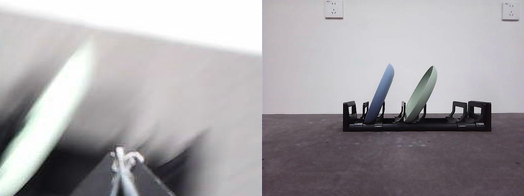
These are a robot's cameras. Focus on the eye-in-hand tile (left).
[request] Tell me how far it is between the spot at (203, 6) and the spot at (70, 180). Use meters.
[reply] The actual distance between the spot at (203, 6) and the spot at (70, 180) is close to 0.381 m.
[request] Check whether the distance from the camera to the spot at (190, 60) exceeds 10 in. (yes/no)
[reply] Yes
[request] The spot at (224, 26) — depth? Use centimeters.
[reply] Seen from the camera, the spot at (224, 26) lies at a depth of 78.7 cm.
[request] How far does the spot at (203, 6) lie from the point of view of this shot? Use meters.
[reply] Looking through the camera, the spot at (203, 6) is about 0.770 m away.
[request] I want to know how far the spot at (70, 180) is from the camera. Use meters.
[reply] The estimated depth of the spot at (70, 180) from the camera is 0.573 m.
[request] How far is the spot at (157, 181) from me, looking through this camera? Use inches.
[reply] In camera coordinates, the spot at (157, 181) has a depth of 4.4 in.
